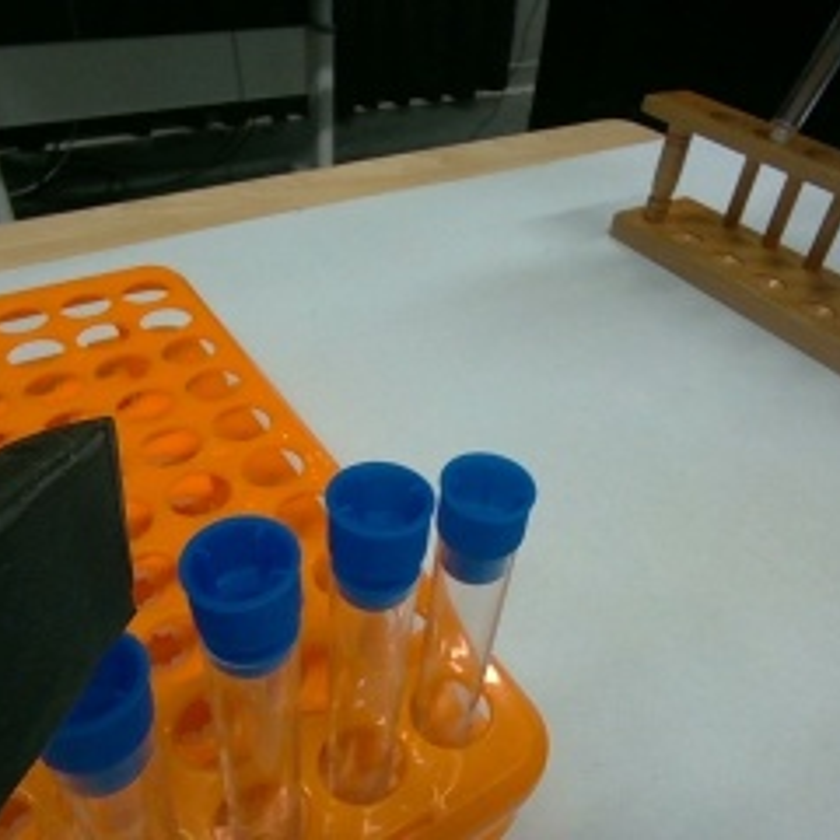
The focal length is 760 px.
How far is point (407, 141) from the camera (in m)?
2.337
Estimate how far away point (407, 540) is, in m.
0.109
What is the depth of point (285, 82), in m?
1.809
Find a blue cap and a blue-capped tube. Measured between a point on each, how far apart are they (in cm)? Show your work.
Blue cap: pixel (379, 495), depth ≈ 11.6 cm
Blue-capped tube: pixel (488, 491), depth ≈ 13.1 cm
Offset across the image ≈ 1.8 cm
Depth offset = 13.1 − 11.6 = 1.5 cm
Distance = √(offset across the image² + depth offset²) = √(1.8² + 1.5²) = 2.3 cm
